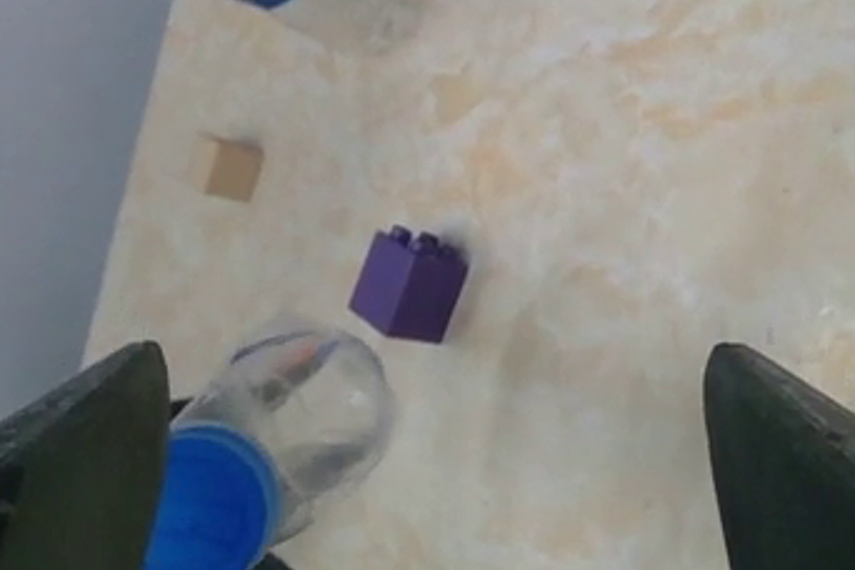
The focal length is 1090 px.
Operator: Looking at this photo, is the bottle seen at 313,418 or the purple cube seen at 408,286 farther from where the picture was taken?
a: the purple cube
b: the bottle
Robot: a
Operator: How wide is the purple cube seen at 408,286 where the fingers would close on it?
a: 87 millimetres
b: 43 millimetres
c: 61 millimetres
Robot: b
